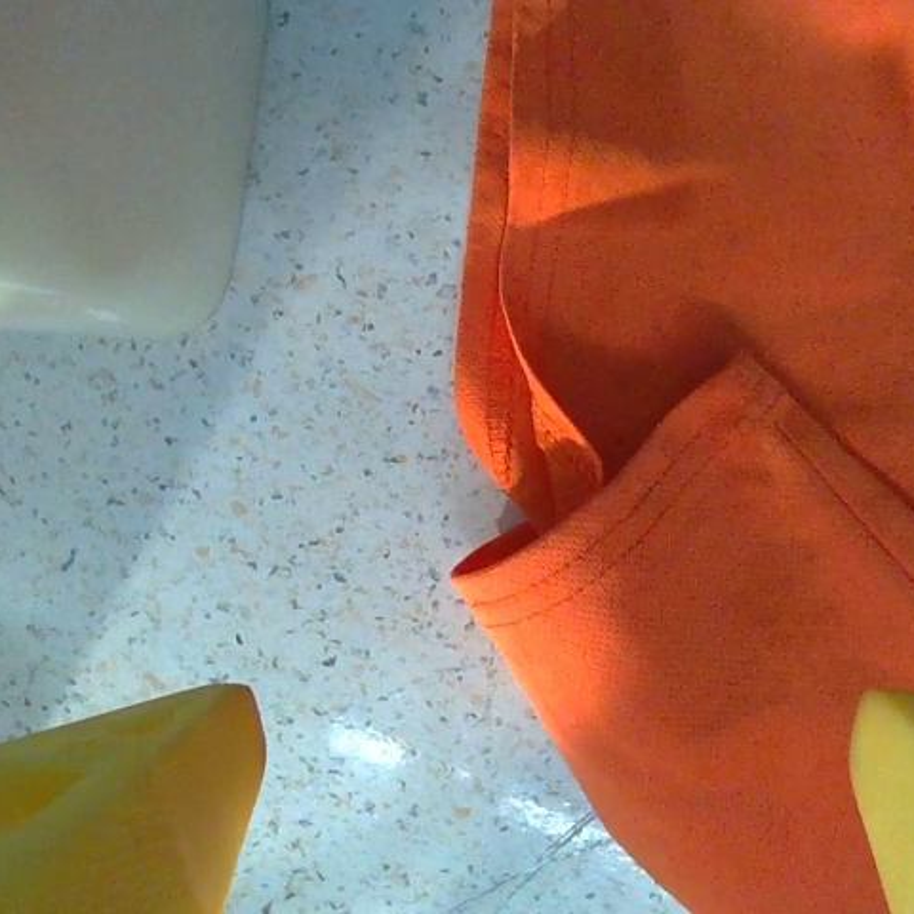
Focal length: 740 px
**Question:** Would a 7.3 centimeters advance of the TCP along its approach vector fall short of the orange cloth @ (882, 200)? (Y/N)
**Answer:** Y

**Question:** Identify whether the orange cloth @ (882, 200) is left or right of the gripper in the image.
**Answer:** right

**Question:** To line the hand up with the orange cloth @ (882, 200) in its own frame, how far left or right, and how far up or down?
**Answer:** 8.5 centimeters to the right and 4.5 centimeters up

